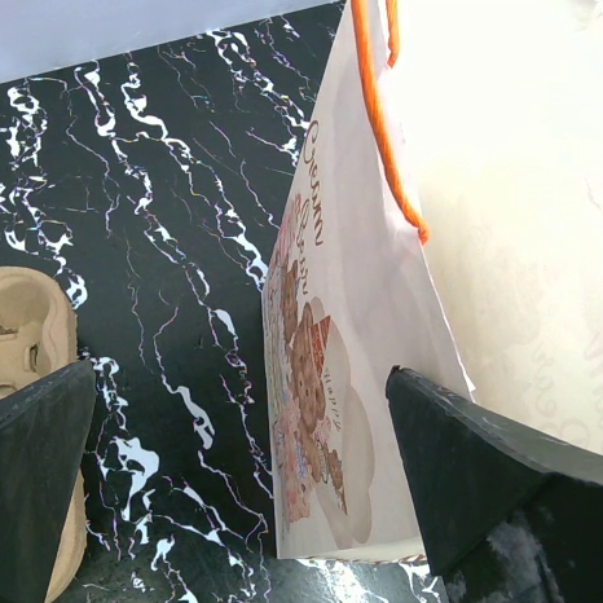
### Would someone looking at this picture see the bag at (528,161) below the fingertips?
no

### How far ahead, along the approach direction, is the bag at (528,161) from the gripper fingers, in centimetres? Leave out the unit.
12.7

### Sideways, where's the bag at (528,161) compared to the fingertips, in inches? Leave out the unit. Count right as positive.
+5.2

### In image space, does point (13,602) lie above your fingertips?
no

